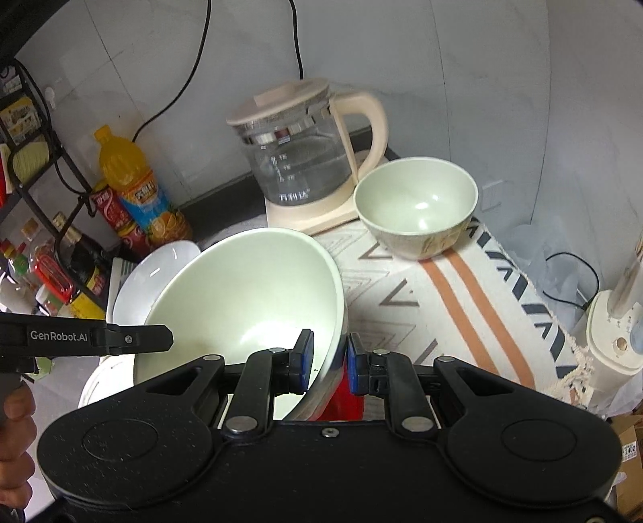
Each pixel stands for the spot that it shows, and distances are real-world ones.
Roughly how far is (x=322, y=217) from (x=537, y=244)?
74.6 centimetres

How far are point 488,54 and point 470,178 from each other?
0.42 m

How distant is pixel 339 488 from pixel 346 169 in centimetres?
39.8

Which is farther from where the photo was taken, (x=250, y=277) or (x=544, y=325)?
(x=544, y=325)

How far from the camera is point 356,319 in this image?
1.053 ft

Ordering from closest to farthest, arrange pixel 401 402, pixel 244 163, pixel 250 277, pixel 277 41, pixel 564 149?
1. pixel 401 402
2. pixel 250 277
3. pixel 277 41
4. pixel 244 163
5. pixel 564 149

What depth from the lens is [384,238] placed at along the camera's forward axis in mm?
316

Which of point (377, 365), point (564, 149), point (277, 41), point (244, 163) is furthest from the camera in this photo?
point (564, 149)

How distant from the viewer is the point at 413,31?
16.21 inches

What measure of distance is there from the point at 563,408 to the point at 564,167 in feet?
3.00

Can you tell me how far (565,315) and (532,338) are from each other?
0.64m

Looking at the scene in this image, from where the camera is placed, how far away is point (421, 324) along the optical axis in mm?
298

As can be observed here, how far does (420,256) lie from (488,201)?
0.59 metres

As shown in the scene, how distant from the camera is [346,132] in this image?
0.38 m

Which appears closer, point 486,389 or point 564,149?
point 486,389

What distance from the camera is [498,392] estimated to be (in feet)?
0.22

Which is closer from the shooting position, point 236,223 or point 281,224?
point 281,224

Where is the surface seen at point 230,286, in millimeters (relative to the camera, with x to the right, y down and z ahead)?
(-70, 15, 204)

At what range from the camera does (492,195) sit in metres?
0.76

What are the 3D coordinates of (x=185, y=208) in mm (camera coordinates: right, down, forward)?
(-282, -112, 531)

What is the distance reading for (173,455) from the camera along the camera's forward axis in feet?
0.14

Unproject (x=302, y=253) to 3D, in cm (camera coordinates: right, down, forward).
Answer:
(-1.6, -0.7, 17.7)

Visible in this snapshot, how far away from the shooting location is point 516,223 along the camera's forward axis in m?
0.87
